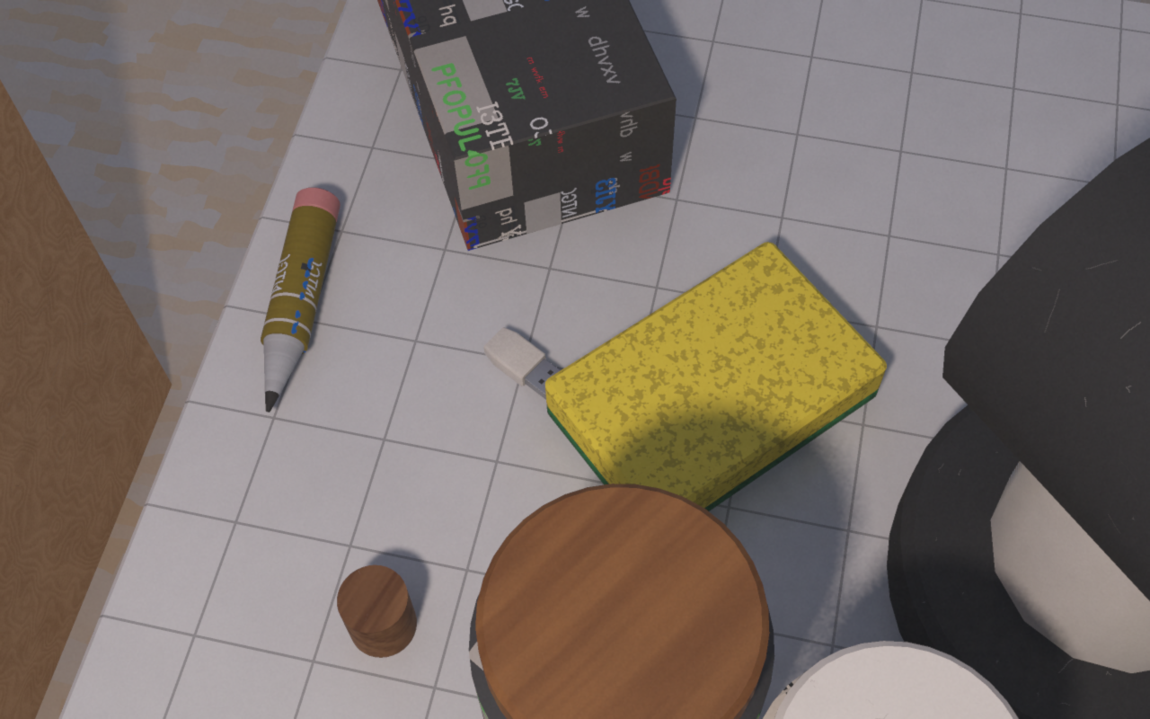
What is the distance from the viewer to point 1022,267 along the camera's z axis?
369 millimetres

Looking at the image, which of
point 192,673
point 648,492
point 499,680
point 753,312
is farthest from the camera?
point 753,312

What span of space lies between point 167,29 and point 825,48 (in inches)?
41.68

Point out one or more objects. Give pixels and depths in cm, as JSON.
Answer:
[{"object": "USB stick", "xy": [519, 359], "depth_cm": 55.5}, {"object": "cylinder", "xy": [376, 610], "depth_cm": 48.5}]

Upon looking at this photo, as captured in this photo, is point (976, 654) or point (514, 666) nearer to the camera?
point (514, 666)

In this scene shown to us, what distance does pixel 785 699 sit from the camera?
0.36 metres

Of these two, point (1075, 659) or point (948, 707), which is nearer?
point (948, 707)

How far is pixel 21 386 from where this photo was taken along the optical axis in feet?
3.39

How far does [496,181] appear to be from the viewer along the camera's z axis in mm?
555

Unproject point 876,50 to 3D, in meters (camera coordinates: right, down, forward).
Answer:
(0.137, -0.140, 0.640)

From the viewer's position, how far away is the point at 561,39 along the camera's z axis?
22.18 inches

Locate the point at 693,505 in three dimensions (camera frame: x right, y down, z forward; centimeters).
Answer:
(3.1, 3.9, 37.4)

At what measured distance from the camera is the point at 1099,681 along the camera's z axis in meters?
0.46

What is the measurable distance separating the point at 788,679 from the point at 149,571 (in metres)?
0.24

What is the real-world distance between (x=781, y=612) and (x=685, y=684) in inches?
6.64

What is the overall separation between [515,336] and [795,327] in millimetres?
110

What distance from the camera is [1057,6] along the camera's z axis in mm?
651

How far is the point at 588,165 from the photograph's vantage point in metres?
0.57
